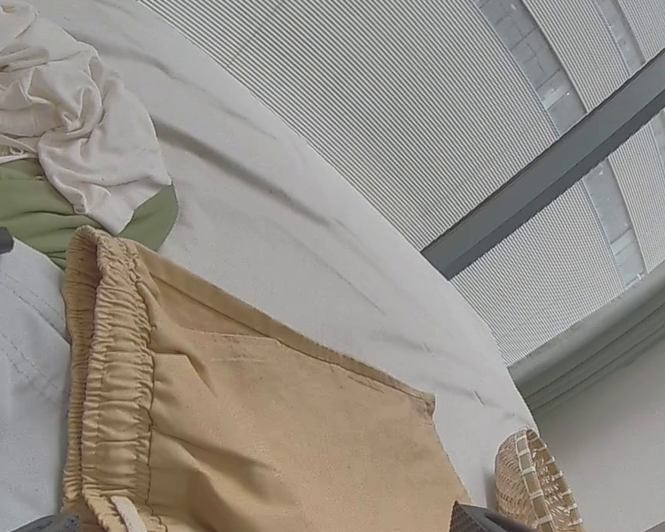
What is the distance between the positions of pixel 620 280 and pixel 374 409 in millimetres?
1804

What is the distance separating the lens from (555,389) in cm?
177.5

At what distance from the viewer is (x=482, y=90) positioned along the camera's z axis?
125.2cm

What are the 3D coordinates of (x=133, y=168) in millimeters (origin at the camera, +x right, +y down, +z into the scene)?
(-152, -80, 281)

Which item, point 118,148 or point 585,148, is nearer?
point 118,148

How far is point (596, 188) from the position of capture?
1403 millimetres

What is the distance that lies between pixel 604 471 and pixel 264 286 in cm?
200.1

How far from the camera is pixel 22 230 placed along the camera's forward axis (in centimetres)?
18.3

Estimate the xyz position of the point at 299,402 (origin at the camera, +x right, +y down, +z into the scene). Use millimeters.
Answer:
(-25, 110, 308)

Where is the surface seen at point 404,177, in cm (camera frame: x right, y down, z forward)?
(25.4, -30.8, 138.6)

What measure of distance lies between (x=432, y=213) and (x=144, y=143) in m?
1.29

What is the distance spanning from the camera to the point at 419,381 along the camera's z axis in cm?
55.2

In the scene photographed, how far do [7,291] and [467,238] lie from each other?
1.50 m

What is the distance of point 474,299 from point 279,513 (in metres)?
1.59

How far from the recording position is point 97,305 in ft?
0.51

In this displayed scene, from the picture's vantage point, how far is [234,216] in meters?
0.43

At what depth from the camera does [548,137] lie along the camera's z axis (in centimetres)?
137.8

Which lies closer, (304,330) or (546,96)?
(304,330)

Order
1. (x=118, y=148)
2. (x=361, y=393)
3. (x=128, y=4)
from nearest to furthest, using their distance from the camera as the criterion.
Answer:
(x=118, y=148) → (x=361, y=393) → (x=128, y=4)

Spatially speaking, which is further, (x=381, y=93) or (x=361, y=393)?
(x=381, y=93)

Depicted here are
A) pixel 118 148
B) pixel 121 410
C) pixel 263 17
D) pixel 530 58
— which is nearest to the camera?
pixel 121 410

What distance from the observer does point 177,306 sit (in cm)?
25.0

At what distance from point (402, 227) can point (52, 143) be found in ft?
4.42
